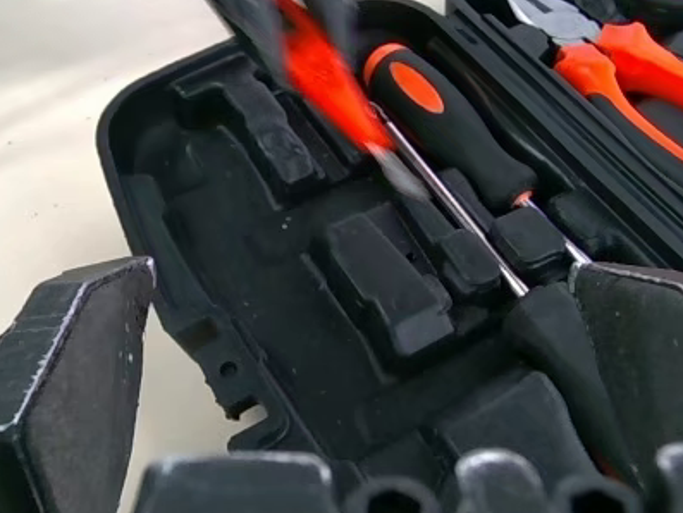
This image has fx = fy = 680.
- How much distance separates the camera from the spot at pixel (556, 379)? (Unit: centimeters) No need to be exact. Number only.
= 19
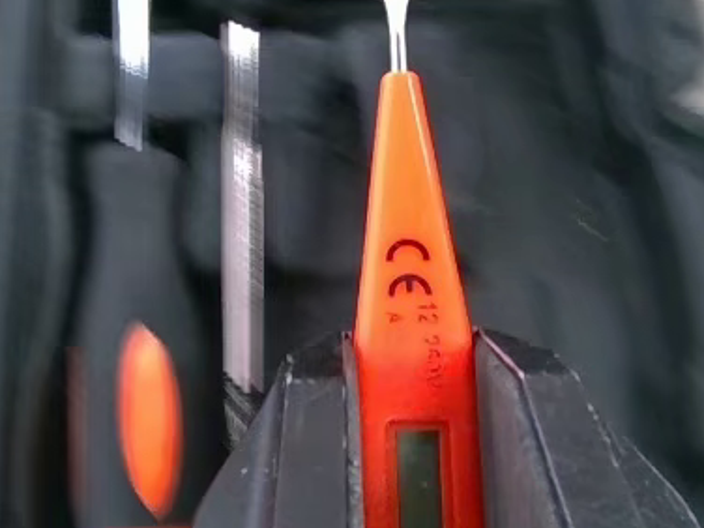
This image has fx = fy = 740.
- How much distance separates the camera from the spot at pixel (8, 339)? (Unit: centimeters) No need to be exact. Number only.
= 13
